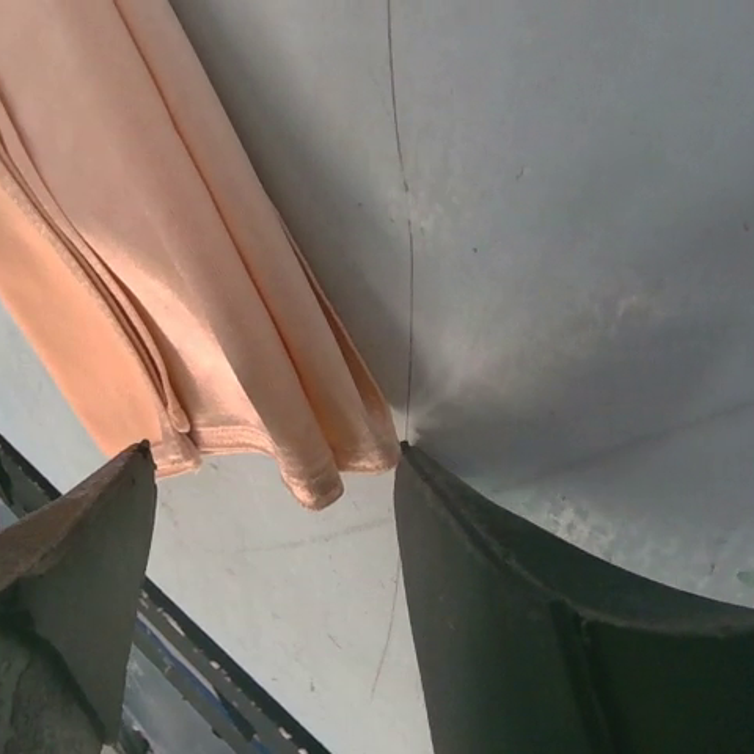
the cloth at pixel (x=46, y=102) less than 0.05 meters from the end effector fingertips
[a] No
[b] Yes
a
